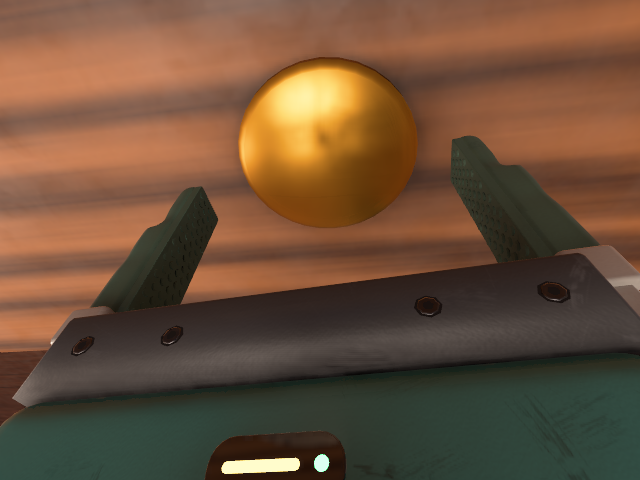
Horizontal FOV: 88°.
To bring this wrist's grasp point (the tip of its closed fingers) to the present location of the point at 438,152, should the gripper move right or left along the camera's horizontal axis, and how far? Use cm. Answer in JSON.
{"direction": "right", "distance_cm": 6.6}

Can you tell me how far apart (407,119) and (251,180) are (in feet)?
0.304

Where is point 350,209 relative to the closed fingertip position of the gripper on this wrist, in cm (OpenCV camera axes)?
(1.7, 0.7, 5.4)

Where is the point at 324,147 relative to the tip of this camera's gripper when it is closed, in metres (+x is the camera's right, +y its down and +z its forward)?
(0.001, -0.024, 0.029)

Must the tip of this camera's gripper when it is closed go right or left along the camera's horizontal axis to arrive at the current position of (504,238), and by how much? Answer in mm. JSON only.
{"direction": "right", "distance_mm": 52}

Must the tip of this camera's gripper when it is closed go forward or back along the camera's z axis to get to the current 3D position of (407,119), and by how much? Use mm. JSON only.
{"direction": "forward", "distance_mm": 19}

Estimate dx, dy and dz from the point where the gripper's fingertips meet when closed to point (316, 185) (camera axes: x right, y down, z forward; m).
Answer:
(-0.004, -0.006, 0.044)

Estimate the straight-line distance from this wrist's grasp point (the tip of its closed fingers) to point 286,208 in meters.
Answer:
0.059

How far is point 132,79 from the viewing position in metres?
0.167

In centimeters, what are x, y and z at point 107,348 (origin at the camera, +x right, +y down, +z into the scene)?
(-4.4, 2.2, 6.8)

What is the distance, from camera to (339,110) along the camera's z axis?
166 millimetres

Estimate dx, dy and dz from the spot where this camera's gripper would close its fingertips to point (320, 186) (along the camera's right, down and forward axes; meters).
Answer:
(-0.002, -0.005, 0.044)

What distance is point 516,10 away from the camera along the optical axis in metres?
0.145

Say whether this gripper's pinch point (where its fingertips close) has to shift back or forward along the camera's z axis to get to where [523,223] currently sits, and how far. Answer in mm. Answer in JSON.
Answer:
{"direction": "back", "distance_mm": 62}

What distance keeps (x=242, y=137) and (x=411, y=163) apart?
0.309 ft

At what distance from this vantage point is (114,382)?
0.061m

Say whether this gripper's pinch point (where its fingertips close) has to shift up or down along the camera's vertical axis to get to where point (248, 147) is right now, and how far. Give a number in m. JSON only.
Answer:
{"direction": "up", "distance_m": 0.024}

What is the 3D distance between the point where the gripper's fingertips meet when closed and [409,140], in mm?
59

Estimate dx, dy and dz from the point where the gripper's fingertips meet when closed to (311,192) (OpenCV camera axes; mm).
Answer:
(-7, -2, 47)

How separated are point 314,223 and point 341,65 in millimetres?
92
